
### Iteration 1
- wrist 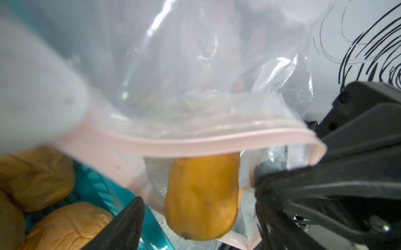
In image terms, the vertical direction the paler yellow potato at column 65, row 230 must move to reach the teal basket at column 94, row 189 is up.

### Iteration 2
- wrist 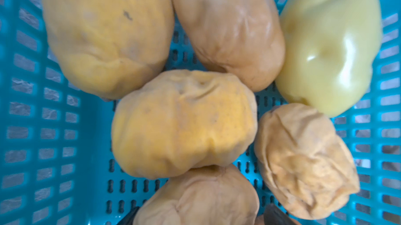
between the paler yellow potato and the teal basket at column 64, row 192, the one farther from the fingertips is the teal basket.
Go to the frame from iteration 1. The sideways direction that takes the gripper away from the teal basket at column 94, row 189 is right.
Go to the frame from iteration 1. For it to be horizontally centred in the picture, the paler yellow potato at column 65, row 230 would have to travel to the right.
